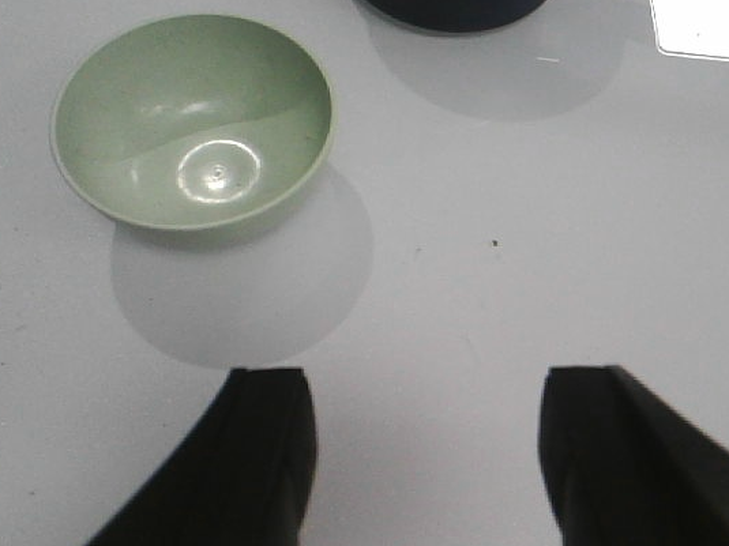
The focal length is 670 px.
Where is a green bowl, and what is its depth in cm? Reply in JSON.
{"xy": [192, 124], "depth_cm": 40.0}
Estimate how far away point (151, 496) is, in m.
0.082
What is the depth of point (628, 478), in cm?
8.7
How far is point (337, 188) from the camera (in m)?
0.386
